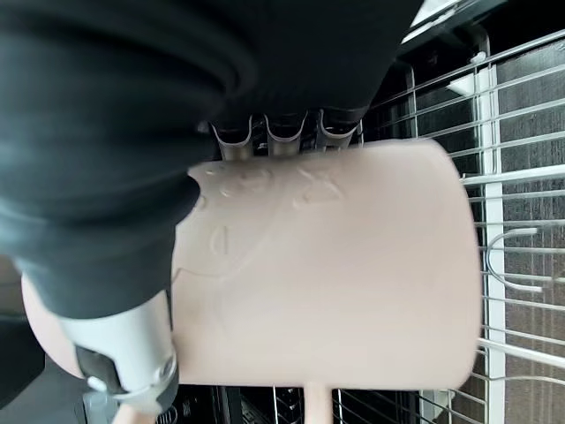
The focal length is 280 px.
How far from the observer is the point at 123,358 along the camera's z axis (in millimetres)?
69

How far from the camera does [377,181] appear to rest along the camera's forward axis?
0.300ft

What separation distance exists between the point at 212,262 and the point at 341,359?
5.2 centimetres

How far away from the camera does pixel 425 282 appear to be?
0.269 ft

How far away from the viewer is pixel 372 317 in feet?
0.278

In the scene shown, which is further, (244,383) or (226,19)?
(244,383)

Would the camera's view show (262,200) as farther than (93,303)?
Yes

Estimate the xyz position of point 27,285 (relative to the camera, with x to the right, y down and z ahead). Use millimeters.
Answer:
(-83, 20, 96)

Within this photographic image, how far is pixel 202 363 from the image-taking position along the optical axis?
92mm

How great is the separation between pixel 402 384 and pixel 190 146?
3.72 inches

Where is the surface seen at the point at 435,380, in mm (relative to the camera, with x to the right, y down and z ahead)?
(51, 47, 86)

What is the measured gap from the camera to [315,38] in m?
0.058

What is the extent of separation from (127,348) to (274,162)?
72 mm

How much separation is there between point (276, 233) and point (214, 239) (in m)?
0.021

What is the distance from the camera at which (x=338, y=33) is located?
5.7 cm

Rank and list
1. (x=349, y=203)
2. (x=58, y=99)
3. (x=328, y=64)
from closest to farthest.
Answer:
(x=58, y=99) < (x=328, y=64) < (x=349, y=203)

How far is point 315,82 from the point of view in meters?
0.072

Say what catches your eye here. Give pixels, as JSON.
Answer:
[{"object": "mug", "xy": [327, 266]}]
